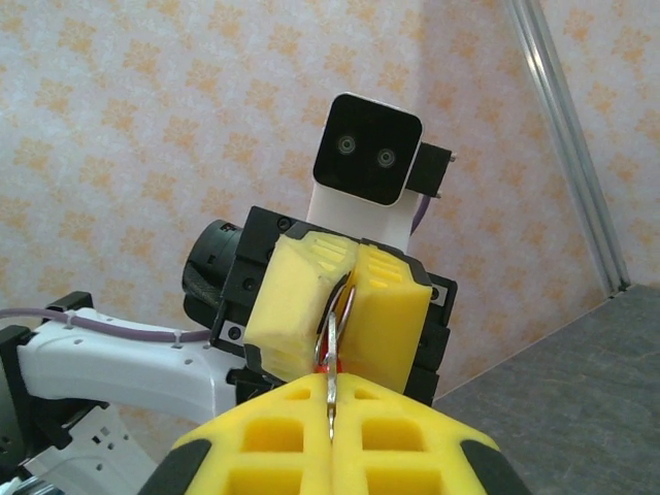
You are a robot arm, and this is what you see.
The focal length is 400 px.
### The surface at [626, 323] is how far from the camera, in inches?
25.9 inches.

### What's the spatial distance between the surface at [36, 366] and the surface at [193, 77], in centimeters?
48.1 centimeters.

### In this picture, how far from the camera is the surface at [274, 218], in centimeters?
18.2 centimeters.

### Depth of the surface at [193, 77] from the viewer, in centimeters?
63.1 centimeters.

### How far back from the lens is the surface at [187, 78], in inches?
24.8 inches.

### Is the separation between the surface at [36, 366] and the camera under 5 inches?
No.

